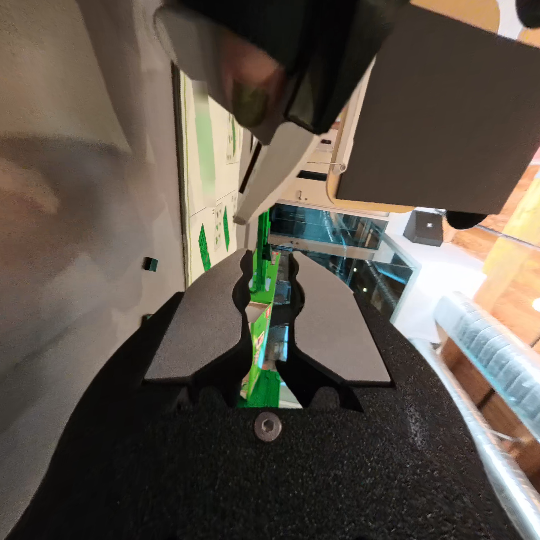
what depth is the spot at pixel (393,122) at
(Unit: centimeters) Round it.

Approx. 41cm

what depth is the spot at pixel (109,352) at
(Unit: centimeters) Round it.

Approx. 12cm

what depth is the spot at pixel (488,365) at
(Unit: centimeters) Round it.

Approx. 210cm

